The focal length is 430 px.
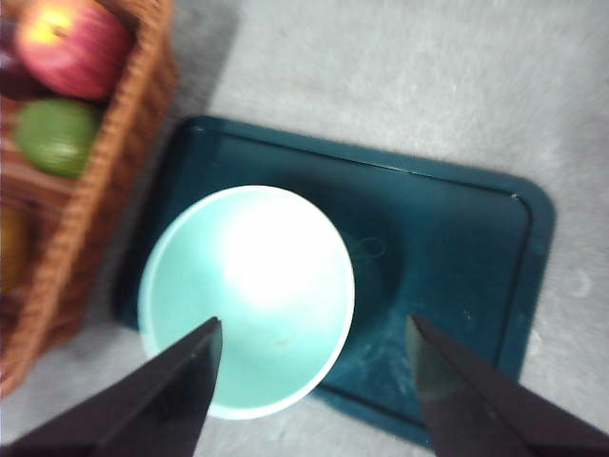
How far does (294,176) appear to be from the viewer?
0.971ft

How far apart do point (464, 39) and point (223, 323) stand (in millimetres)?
247

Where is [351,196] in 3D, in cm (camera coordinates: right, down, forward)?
(2.6, -2.0, 28.2)

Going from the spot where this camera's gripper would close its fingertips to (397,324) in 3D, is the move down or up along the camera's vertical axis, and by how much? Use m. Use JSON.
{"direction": "down", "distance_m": 0.029}

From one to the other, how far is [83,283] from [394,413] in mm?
225

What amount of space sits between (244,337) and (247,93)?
17.8 centimetres

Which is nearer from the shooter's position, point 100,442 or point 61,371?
point 100,442

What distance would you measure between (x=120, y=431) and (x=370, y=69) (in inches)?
11.11

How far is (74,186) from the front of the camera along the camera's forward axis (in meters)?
0.34

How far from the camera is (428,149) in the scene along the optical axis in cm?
27.9

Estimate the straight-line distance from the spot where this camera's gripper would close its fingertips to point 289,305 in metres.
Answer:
0.16

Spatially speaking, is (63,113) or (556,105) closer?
(556,105)

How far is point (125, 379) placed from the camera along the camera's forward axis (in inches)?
3.45

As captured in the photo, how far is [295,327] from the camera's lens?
271 millimetres

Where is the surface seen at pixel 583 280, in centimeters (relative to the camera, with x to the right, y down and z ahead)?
(15.2, 3.0, 24.2)

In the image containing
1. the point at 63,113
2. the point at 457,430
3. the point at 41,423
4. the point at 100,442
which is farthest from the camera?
the point at 41,423

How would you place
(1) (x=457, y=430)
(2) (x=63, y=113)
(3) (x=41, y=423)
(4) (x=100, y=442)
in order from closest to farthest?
(4) (x=100, y=442) → (1) (x=457, y=430) → (2) (x=63, y=113) → (3) (x=41, y=423)

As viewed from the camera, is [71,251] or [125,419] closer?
[125,419]

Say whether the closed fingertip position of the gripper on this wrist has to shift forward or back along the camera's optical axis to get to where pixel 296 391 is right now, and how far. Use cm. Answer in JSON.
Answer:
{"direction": "forward", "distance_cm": 9.2}

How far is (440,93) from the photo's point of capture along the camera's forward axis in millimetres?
285

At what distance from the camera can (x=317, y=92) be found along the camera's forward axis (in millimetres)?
309

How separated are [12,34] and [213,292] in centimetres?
23.3

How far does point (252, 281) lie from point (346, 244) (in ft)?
0.22

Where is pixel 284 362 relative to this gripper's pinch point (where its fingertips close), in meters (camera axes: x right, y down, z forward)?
(-0.017, 0.050, 0.130)

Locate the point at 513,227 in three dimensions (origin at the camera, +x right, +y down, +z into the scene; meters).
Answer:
(0.118, 0.000, 0.253)

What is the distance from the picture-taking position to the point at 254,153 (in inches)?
12.10

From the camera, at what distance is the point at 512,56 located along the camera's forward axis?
0.913 ft
